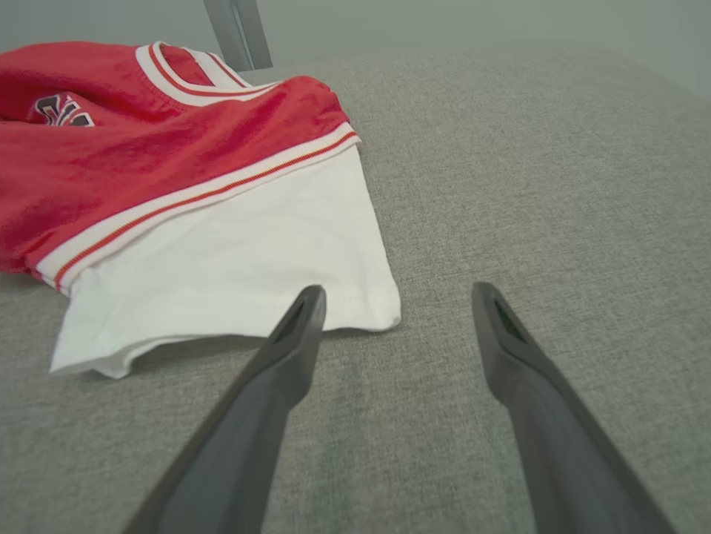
Need depth of pixel (652, 314) from the camera.
[1] 6.0 centimeters [2] 12.9 centimeters

2

Work out which of pixel (173, 394) and pixel (135, 279) is closer to the camera.
[1] pixel (135, 279) [2] pixel (173, 394)

2

Not the pixel distance, the real one: how far is pixel (115, 101) from pixel (415, 110)?
[1] 9.2 centimeters [2] 20.2 centimeters

2

How much distance separates the camera from pixel (195, 272)?
[1] 15.0 centimeters [2] 21.7 centimeters

1

Pixel (173, 394) to pixel (135, 279), how far?
[1] 10.9 centimeters [2] 5.1 centimeters

2

